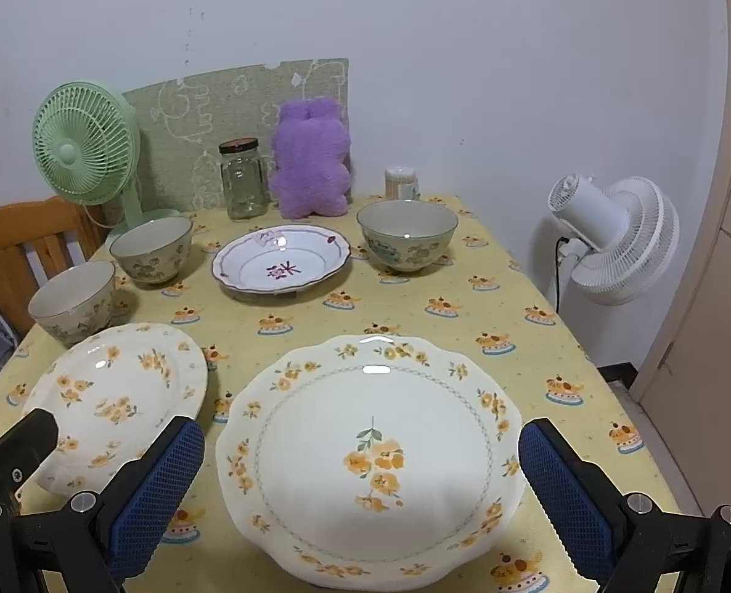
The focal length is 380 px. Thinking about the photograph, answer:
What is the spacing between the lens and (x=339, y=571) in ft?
0.558

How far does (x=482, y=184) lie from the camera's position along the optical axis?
0.764 meters

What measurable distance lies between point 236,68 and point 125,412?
2.008ft

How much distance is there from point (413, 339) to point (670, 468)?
1.253 m

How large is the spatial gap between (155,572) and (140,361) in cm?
21.4

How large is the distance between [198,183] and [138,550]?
29.99 inches

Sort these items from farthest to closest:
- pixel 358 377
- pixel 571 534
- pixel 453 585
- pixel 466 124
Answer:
pixel 466 124 → pixel 358 377 → pixel 453 585 → pixel 571 534

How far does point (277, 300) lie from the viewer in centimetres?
44.2

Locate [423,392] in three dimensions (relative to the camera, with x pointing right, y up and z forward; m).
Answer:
(0.048, -0.079, 0.305)

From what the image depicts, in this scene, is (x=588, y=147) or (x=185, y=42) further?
(x=588, y=147)

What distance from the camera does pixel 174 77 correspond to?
57.3 cm

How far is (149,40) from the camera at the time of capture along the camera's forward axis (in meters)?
0.519

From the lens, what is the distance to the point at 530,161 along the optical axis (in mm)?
742

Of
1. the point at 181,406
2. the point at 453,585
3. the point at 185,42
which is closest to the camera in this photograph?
the point at 453,585

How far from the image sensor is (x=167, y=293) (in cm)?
46.3

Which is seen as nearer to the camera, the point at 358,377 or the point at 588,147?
the point at 358,377

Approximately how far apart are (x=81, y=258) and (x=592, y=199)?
1.121 meters

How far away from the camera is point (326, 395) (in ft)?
1.000

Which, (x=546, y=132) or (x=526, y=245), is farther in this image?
(x=526, y=245)

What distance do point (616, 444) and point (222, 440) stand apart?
31.6 cm

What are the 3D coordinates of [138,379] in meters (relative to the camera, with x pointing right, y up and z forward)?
(-0.223, -0.080, 0.319)

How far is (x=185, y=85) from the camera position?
23.14 inches

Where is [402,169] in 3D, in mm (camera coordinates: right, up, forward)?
(67, 228, 655)
